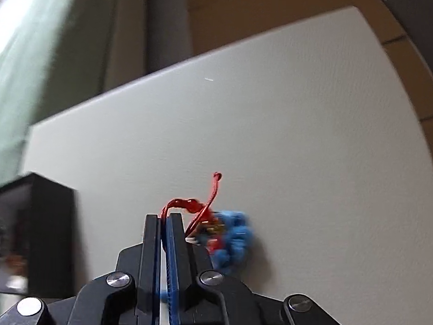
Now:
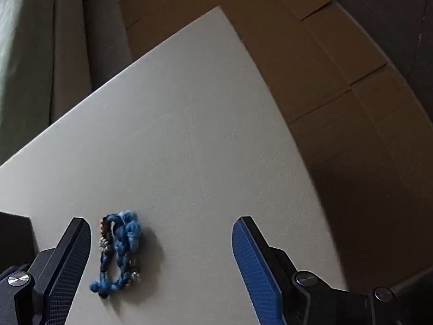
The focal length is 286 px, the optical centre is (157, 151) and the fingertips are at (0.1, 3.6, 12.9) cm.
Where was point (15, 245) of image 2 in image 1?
[55, 221]
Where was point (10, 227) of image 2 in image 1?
[55, 197]
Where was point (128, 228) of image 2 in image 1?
[237, 235]
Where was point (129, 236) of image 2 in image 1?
[236, 245]
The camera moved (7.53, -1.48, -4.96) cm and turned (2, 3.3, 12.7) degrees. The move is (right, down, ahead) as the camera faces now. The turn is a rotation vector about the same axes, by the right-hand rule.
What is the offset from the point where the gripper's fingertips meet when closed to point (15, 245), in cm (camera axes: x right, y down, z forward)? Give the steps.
In image 1: (55, 221)
Lens distortion: too large to triangulate
Estimated depth ≈ 29.3 cm
Right of the camera ≈ -16.8 cm
Down from the camera ≈ 11.1 cm
From the fingertips = (right, down, depth) - fingertips = (-16.8, 11.1, 29.3) - (0.1, 3.6, 12.9) = (-16.9, 7.5, 16.4) cm
Between the fingers? no
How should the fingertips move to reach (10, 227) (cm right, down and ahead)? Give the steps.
In image 1: (55, 197)
Lens distortion: too large to triangulate
Estimated depth ≈ 30.1 cm
Right of the camera ≈ -17.6 cm
Down from the camera ≈ 9.1 cm
From the fingertips = (right, down, depth) - fingertips = (-17.6, 9.1, 30.1) - (0.1, 3.6, 12.9) = (-17.7, 5.5, 17.2) cm
Between the fingers? no
